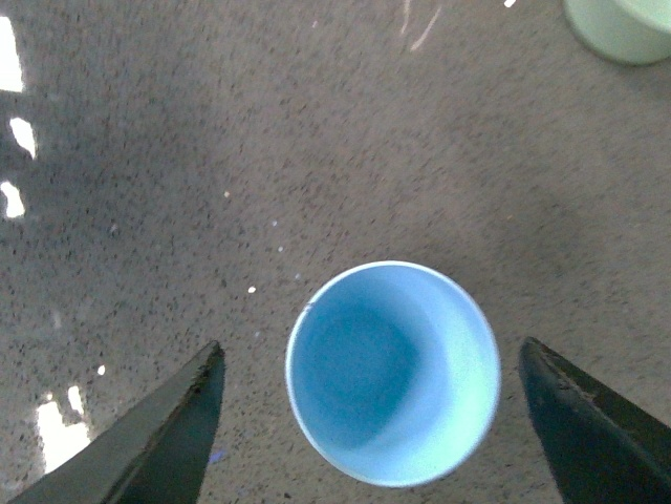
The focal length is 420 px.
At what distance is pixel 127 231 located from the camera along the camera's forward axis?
23.7 centimetres

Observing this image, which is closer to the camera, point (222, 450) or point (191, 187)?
point (222, 450)

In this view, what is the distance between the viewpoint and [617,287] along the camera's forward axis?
0.28 m

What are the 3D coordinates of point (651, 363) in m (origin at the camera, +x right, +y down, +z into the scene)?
(0.206, 0.070, 0.270)

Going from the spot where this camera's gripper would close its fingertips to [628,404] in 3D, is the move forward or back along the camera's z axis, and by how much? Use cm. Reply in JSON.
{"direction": "back", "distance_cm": 2.5}

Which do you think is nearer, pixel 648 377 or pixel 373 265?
pixel 373 265

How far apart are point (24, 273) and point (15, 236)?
22mm

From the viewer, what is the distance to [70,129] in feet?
0.80

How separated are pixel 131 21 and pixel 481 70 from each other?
24.0 centimetres

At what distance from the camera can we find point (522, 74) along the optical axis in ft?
1.00

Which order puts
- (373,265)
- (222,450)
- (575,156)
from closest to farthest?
(373,265), (222,450), (575,156)

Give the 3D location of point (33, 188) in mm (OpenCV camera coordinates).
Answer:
(-172, -39, 235)

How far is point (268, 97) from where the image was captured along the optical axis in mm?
269

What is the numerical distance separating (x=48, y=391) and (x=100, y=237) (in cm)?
8.4

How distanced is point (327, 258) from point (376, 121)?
10.0 centimetres

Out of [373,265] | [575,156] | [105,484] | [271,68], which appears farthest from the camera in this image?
[575,156]

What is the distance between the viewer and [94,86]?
253 millimetres

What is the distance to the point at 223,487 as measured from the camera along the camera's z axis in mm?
217

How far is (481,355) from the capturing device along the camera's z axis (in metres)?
0.15

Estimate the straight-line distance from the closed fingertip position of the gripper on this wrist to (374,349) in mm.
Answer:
143

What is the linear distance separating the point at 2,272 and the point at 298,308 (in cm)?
16.1

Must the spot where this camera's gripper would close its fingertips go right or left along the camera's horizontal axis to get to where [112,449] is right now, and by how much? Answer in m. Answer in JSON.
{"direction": "left", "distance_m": 0.042}

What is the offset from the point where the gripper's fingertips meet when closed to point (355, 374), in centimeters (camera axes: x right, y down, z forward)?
(0.4, 4.4, 13.5)

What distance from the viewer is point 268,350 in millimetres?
235

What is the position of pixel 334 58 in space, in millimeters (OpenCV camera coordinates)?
(0, -135, 283)

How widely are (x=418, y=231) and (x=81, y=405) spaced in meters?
0.21

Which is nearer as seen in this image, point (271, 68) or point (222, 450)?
point (222, 450)
